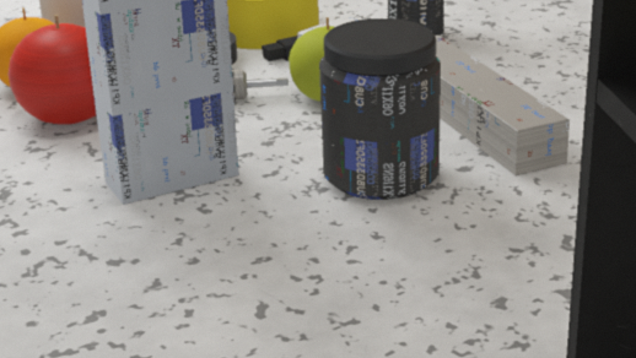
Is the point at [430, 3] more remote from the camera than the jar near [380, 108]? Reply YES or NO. YES
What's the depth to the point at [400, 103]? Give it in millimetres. 761mm
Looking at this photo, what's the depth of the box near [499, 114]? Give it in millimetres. 832mm
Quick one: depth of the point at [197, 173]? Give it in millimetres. 822mm
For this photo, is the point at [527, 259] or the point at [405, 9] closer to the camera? The point at [527, 259]
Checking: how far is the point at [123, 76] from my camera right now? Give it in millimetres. 767mm
